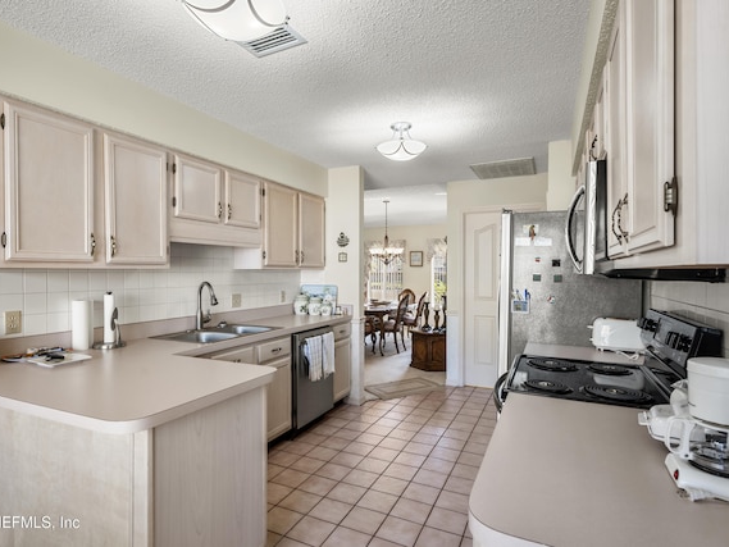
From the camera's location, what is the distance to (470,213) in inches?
186

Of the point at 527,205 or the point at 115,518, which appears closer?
the point at 115,518

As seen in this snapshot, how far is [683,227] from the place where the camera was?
0.61 m

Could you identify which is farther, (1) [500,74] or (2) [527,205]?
(2) [527,205]

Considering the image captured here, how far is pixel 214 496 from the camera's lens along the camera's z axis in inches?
61.0

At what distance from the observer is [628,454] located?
1.04m

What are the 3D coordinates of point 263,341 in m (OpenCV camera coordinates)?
(-0.69, 0.46, 2.86)

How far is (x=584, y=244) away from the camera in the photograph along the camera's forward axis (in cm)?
138

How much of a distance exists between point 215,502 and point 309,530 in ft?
2.29

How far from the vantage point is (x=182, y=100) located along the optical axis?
2487 millimetres

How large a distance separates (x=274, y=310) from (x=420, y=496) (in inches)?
80.8

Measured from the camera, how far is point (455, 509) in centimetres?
226

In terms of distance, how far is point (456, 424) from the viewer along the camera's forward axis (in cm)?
353

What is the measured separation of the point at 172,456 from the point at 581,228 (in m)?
1.97

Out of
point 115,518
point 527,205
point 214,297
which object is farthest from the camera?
point 527,205

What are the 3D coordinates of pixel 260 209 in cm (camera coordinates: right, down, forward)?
(-81, -50, 327)

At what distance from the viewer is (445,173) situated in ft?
14.1

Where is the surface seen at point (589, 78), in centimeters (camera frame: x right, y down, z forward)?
(87, -75, 167)

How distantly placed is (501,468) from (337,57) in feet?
6.10

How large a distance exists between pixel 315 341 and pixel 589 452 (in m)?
2.44

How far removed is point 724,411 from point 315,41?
1.89m

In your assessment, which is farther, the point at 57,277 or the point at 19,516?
the point at 57,277

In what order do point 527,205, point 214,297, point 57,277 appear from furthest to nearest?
point 527,205 → point 214,297 → point 57,277
